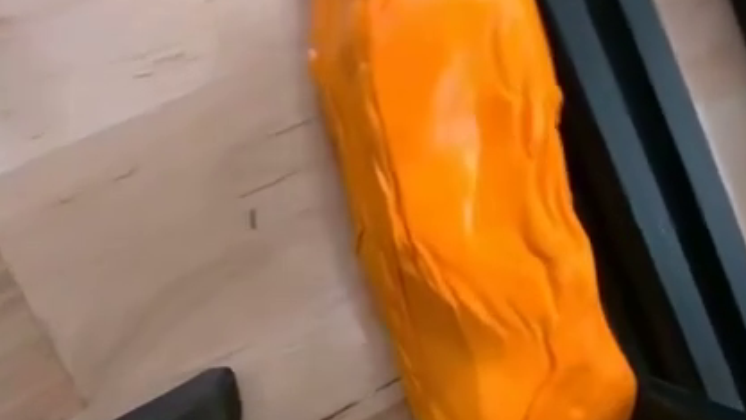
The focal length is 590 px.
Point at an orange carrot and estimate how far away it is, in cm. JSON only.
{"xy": [478, 240], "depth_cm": 9.0}
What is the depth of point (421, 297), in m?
0.09
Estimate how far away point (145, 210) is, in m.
0.11
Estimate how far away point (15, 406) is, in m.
0.11
